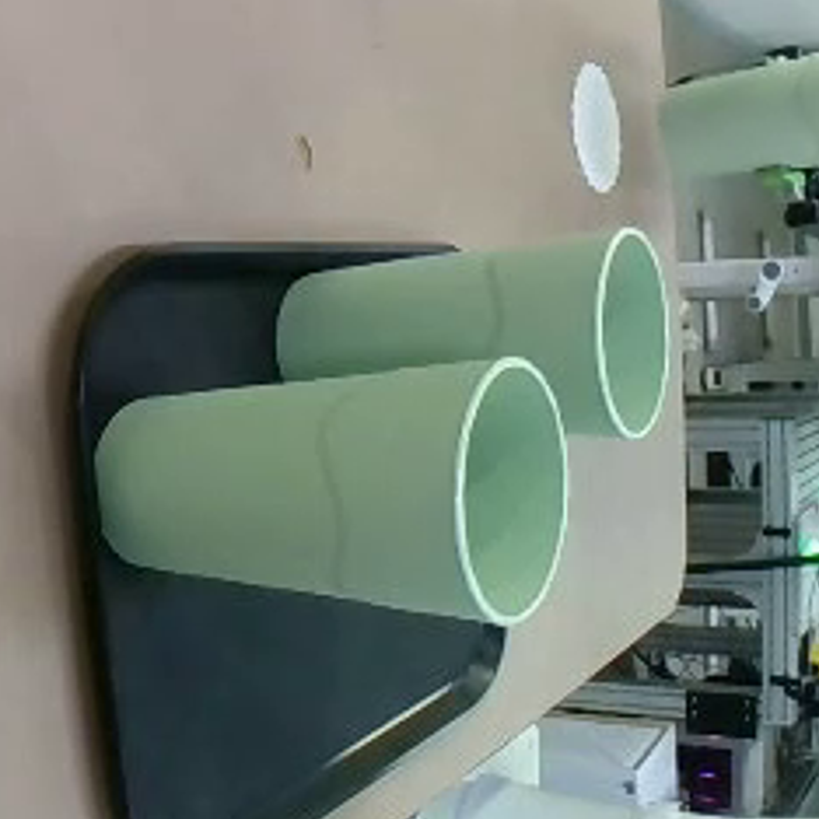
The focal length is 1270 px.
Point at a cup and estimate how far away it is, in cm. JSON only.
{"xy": [582, 309], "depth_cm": 47.0}
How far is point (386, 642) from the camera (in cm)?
65.0
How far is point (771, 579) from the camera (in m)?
2.49
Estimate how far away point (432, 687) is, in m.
0.70
